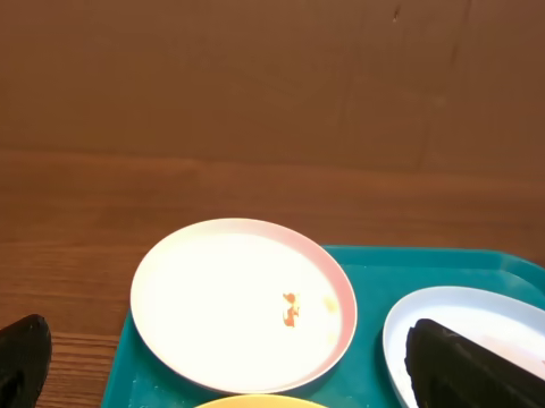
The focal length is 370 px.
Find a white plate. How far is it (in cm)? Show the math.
Pixel: (240, 300)
Edge pixels: (131, 306), (357, 306)
Apparent size = 357 - 131 = 226 px
Real size ≈ 18.3 cm
Depth = focal length × real size / apparent size = 370 × 18.3 / 226 = 30.0 cm
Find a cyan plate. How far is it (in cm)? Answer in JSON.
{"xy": [484, 322], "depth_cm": 32.2}
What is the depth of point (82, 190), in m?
0.502
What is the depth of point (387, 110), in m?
0.580
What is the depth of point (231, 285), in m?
0.341
